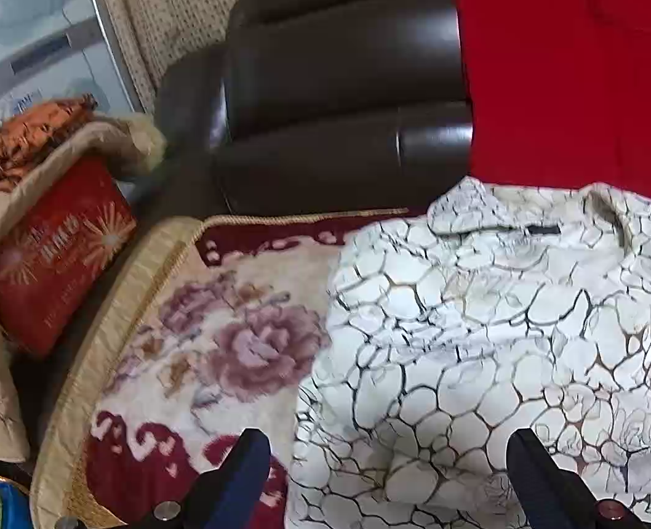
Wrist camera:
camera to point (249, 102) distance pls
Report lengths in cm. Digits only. 69.9
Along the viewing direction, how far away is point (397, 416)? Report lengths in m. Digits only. 0.220
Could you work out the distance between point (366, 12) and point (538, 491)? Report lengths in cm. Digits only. 72.4
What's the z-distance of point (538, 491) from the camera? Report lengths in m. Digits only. 0.070
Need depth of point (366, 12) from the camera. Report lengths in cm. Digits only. 57.4
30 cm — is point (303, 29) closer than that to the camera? nope
